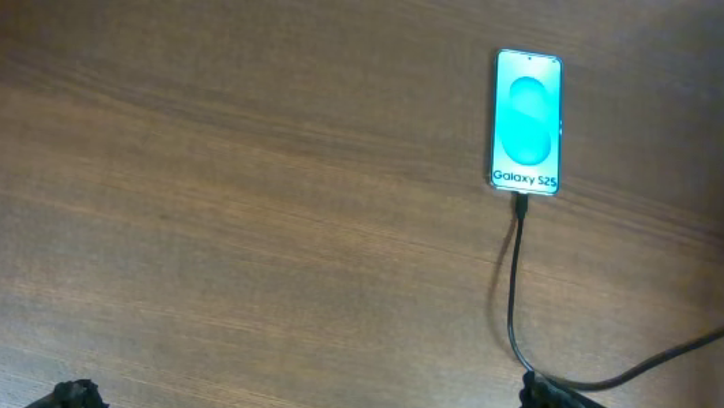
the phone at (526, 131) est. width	2.7 in
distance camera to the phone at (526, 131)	17.3 in
